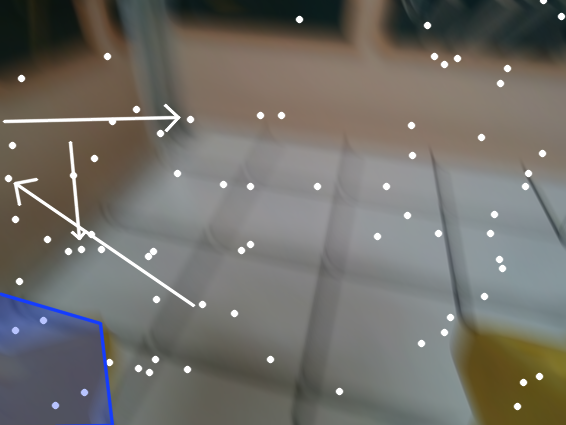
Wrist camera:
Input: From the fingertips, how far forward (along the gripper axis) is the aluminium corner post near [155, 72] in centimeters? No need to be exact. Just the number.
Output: 40
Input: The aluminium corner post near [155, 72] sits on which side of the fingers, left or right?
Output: left
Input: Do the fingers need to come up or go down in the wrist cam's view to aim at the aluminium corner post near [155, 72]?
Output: up
